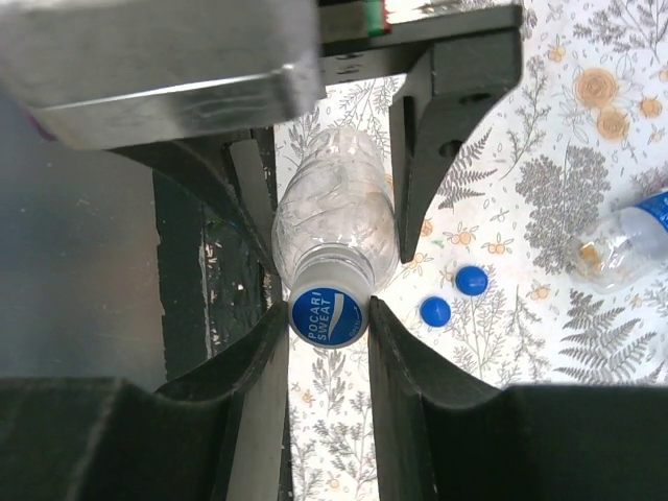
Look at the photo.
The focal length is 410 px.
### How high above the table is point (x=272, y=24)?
About 39.4 centimeters.

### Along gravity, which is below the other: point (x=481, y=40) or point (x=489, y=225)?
Point (x=489, y=225).

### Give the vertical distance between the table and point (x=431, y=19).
About 34.4 centimeters.

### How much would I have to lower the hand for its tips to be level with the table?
About 29.0 centimeters.

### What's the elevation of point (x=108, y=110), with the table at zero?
About 38.9 centimeters.

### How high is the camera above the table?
About 43.8 centimeters.

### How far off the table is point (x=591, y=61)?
About 0.0 centimeters.

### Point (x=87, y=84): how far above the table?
About 39.3 centimeters.

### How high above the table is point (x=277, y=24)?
About 39.3 centimeters.

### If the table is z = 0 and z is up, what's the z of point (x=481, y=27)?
About 34.3 centimeters.

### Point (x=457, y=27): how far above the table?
About 34.3 centimeters.

